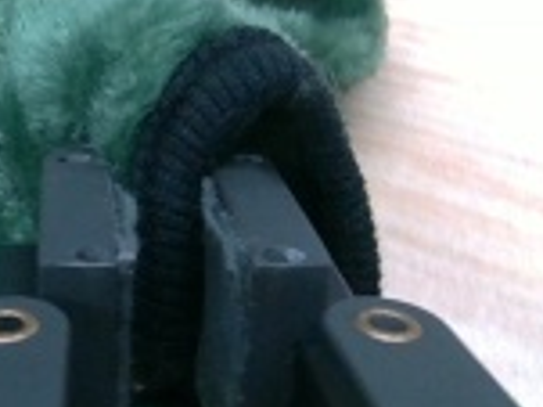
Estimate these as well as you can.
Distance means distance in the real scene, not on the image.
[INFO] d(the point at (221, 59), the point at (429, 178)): 68 mm.
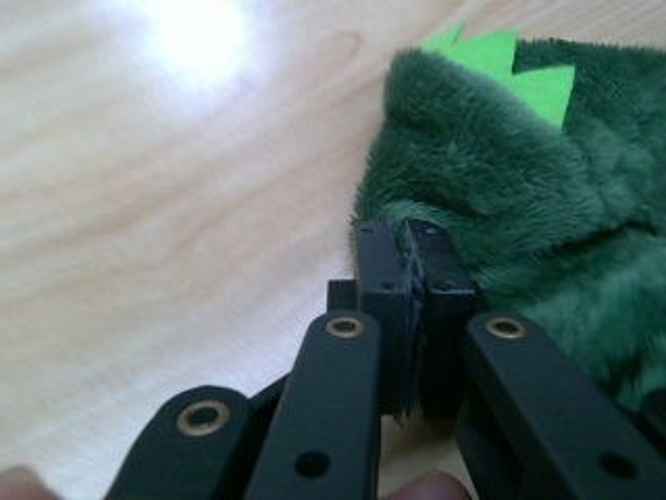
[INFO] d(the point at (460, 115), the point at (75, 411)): 108 mm.
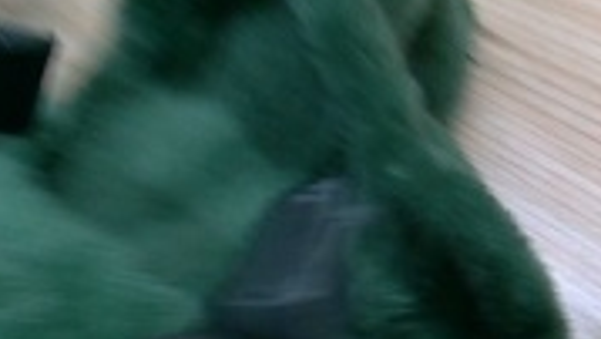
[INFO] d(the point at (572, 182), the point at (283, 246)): 83 mm.
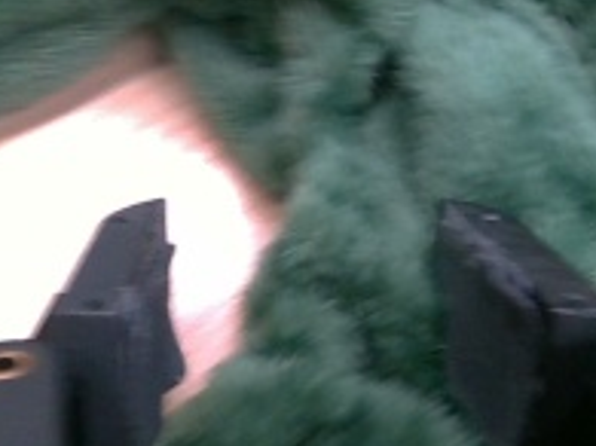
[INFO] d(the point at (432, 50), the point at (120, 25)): 55 mm.
